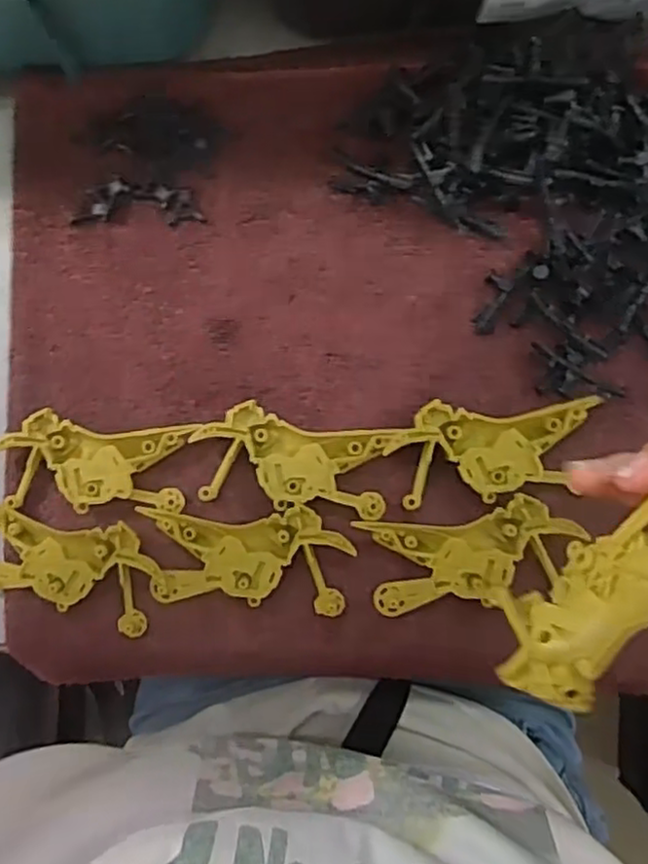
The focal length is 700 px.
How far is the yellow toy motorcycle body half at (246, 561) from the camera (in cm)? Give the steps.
Opposite edges: (137, 511), (349, 541)
Actual span ≈ 10.8 cm
Span in the image = √((349 − 137)² + (541 − 511)²) = 214 px
Depth = focal length × actual span ÷ span in the image = 700 × 10.8 ÷ 214 = 35.3 cm
